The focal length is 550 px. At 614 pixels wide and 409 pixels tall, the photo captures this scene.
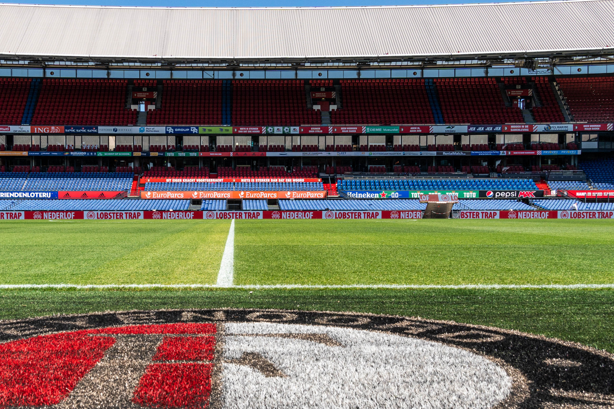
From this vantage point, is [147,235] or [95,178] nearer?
[147,235]

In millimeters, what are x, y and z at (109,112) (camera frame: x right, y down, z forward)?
(-18783, -8766, 51077)

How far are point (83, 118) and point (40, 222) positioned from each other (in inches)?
857

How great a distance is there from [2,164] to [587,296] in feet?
174

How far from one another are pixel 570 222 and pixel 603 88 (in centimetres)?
2968

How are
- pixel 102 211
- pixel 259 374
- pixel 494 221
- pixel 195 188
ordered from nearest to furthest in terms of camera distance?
pixel 259 374 < pixel 494 221 < pixel 102 211 < pixel 195 188

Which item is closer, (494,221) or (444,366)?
(444,366)

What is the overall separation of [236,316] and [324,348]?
1133mm

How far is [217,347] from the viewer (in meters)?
3.07

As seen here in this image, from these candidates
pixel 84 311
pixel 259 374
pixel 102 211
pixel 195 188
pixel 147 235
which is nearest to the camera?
pixel 259 374

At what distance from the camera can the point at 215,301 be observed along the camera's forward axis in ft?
16.1

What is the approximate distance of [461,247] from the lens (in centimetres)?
1213

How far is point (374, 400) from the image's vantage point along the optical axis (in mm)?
2273

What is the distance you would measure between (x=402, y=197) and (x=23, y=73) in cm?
3830

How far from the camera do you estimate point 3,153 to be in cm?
4723

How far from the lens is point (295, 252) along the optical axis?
412 inches

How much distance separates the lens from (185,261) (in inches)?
338

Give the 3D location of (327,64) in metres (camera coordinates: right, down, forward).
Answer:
(1.73, -13.29, 54.77)

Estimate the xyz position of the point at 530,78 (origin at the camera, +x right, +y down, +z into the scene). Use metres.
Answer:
(21.17, -12.10, 58.46)

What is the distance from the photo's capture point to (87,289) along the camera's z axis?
18.0 ft

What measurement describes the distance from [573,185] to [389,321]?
51711mm

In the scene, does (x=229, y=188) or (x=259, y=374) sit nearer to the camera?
(x=259, y=374)

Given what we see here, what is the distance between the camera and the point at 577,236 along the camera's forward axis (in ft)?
54.7
